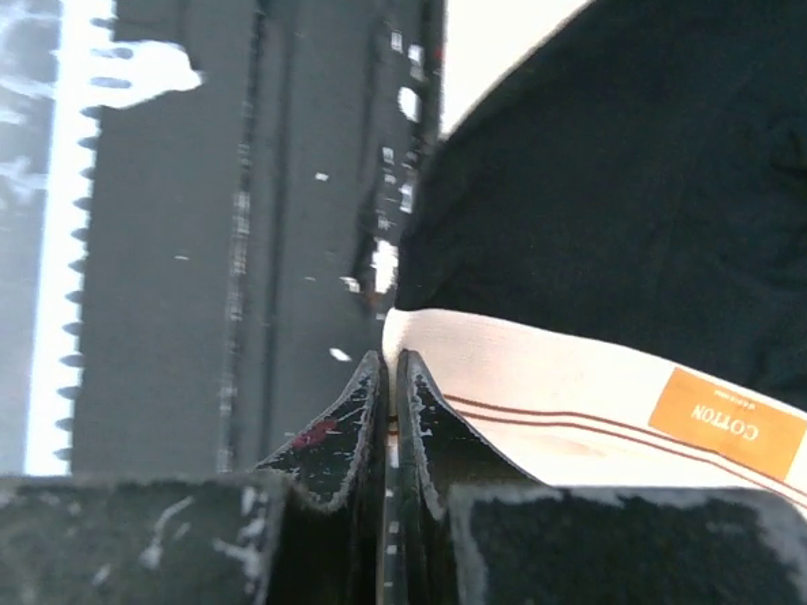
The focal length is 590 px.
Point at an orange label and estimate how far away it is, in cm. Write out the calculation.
Position in the image: (705, 415)
Opposite edges: (717, 452), (740, 394)
Size in pixels = √((740 − 717)² + (452 − 394)²) = 62 px
True size ≈ 2.3 cm
Distance = focal length × true size / size in pixels = 590 × 2.3 / 62 = 21.9 cm
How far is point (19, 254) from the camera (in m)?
0.203
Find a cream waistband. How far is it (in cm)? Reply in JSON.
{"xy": [600, 415], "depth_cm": 20.7}
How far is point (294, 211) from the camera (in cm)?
21.3
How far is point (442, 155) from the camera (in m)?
0.218
